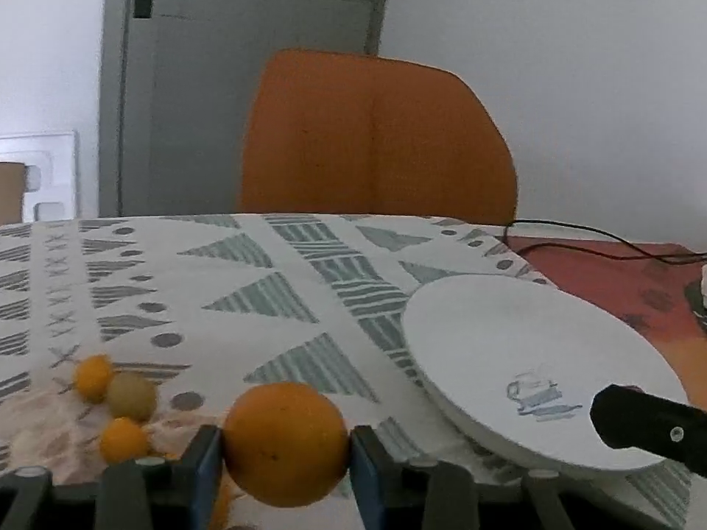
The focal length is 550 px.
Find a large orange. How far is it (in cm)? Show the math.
Position in the image: (284, 433)
Opposite edges: (282, 382), (289, 507)
Apparent size = √((289 − 282)² + (507 − 382)²) = 125 px
True size ≈ 3.3 cm
Depth = focal length × true size ÷ apparent size = 550 × 3.3 ÷ 125 = 14.5 cm
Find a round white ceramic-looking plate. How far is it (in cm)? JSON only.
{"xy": [513, 360], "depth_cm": 36.5}
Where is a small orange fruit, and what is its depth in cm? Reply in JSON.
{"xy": [92, 376], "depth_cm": 28.0}
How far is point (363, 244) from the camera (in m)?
0.510
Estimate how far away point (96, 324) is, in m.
0.337
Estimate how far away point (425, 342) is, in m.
0.331
